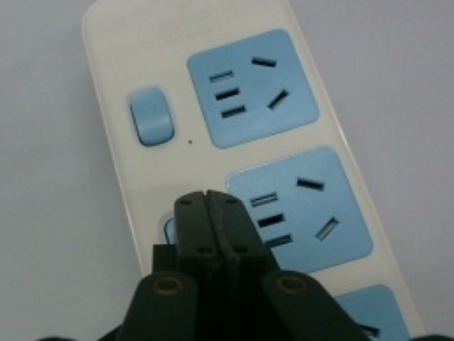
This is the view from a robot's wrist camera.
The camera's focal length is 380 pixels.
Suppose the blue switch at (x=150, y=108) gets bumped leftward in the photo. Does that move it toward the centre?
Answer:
no
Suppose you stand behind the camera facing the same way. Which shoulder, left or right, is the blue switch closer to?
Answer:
left
